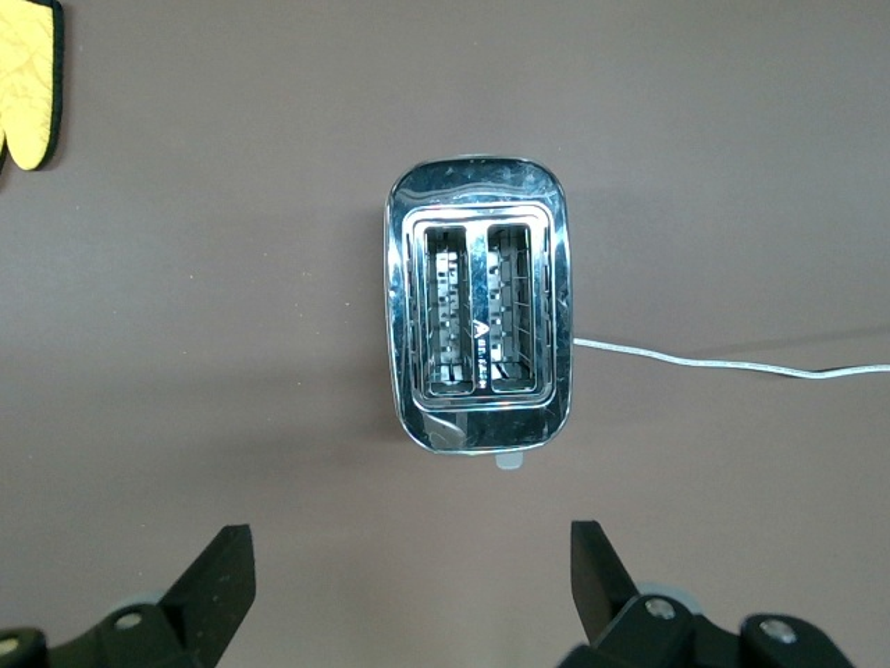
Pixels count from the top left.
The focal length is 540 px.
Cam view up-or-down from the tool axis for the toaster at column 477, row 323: up
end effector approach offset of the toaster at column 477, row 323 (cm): 29
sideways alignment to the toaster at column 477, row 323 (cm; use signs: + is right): +4
